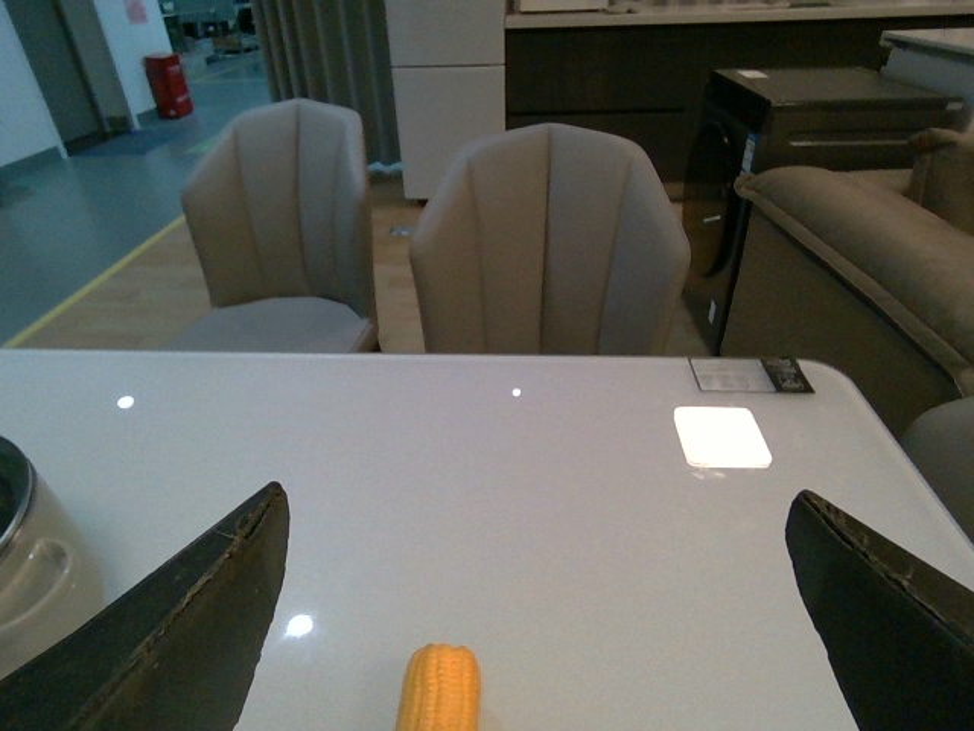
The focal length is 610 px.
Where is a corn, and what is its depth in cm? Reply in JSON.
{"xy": [439, 690], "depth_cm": 35.4}
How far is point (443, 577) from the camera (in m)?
0.509
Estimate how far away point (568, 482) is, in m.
0.610
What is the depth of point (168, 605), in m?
0.071
